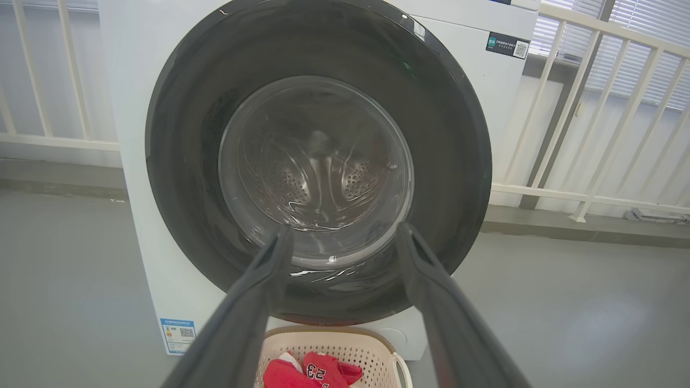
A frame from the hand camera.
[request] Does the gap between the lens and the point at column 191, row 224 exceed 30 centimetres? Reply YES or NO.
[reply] YES
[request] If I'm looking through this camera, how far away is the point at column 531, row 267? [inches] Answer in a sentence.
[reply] The point at column 531, row 267 sits 46.9 inches from the camera.
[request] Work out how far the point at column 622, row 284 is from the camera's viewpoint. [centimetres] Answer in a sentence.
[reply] The point at column 622, row 284 appears at a camera distance of 114.4 centimetres.
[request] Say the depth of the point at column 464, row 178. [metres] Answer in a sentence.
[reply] From where the picture was taken, the point at column 464, row 178 is about 0.371 metres away.
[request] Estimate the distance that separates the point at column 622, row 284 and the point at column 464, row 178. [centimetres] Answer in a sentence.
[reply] The point at column 622, row 284 and the point at column 464, row 178 sit about 139.6 centimetres from each other.
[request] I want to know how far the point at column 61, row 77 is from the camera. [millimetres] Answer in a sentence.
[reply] The estimated depth of the point at column 61, row 77 from the camera is 1113 millimetres.
